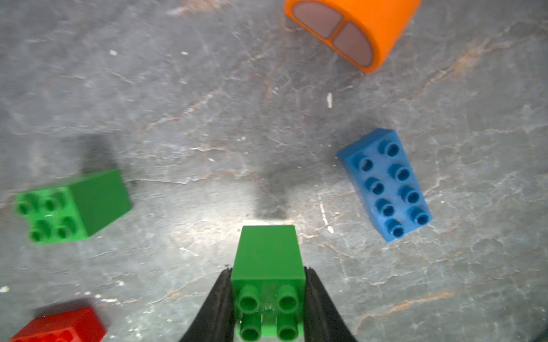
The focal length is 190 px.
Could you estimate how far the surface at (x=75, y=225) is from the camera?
117 mm.
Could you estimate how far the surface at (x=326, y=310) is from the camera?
67 mm.
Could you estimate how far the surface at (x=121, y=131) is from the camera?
136 mm.
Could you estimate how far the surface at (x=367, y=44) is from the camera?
95 mm.
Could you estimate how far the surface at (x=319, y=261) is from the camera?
157 mm.
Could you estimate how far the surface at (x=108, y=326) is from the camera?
181 mm.
